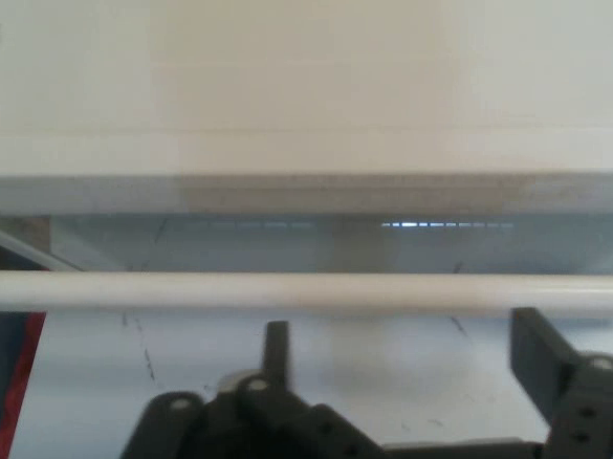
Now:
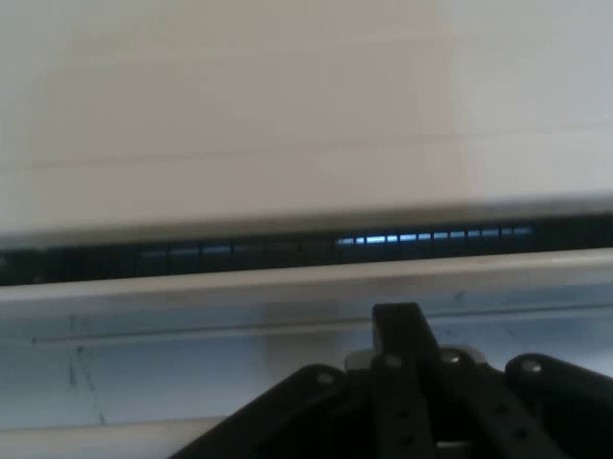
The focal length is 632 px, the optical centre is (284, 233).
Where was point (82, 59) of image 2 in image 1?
[167, 66]
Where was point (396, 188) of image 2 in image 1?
[370, 164]
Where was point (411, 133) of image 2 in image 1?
[383, 129]
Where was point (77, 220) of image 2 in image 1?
[160, 172]
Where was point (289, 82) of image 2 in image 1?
[305, 90]
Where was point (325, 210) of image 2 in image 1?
[322, 175]
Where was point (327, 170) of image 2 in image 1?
[325, 149]
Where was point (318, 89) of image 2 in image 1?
[324, 96]
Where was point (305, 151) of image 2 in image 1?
[312, 136]
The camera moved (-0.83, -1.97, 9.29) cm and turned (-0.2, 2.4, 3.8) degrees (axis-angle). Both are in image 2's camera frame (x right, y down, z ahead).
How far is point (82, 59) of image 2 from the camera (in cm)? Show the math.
Same point in image 1: (167, 66)
Lens distortion: small
Corrected for the turn = (167, 66) rotated by (0.2, -2.4, -3.8) degrees = (128, 71)
Parallax in x = 128 - 82 = 46 px
Pixels from centre = 128 - 284 = -156 px
Depth = (focal length * move right - pixels from centre * move ahead) / parallax = (632 * (-0.83) - (-156) * 9.29) / 46 = (-524.56 - (-1449.24)) / 46 = 924.68 / 46 = 20.1 cm
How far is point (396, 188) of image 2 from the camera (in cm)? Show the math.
Same point in image 1: (370, 164)
Lens distortion: small
Corrected for the turn = (370, 164) rotated by (0.2, -2.4, -3.8) degrees = (338, 157)
Parallax in x = 338 - 396 = -58 px
Pixels from centre = 338 - 284 = 54 px
Depth = (focal length * move right - pixels from centre * move ahead) / parallax = (632 * (-0.83) - 54 * 9.29) / (-58) = (-524.56 - 501.66) / (-58) = -1026.22 / (-58) = 17.7 cm
